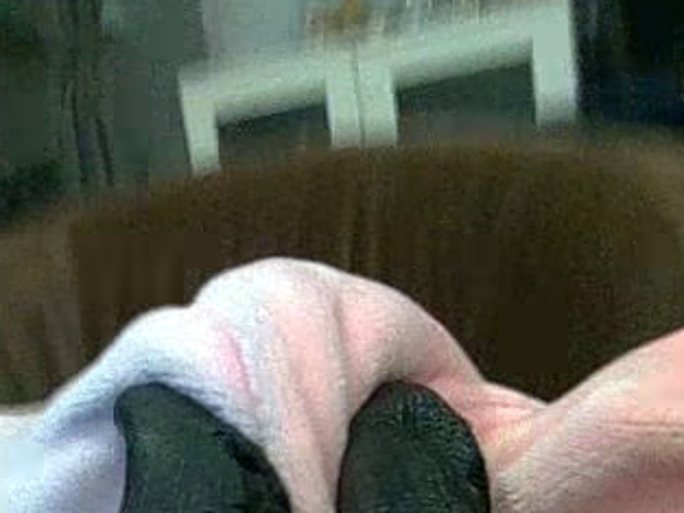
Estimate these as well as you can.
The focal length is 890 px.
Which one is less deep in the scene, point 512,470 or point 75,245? point 512,470
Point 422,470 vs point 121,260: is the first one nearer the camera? yes
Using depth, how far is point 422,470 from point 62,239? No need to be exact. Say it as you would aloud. eight hundred sixty-nine millimetres
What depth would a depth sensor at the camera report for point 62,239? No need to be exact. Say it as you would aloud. eight hundred ninety-four millimetres
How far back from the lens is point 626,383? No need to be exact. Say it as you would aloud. one hundred one millimetres
